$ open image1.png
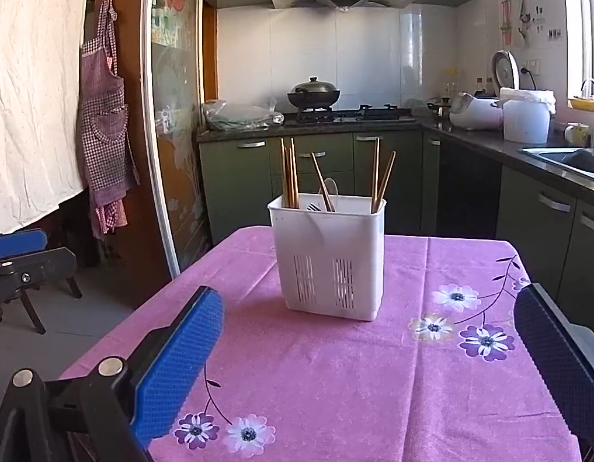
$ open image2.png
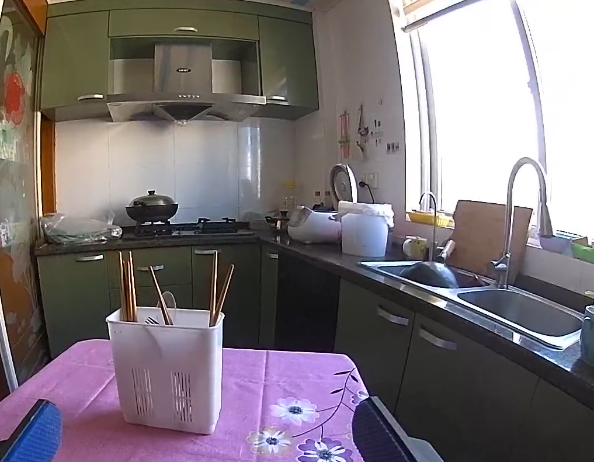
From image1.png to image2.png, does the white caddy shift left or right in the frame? Left
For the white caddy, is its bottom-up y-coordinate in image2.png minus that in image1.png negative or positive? Negative
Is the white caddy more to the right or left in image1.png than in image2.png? Right
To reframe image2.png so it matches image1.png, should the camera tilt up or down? Down
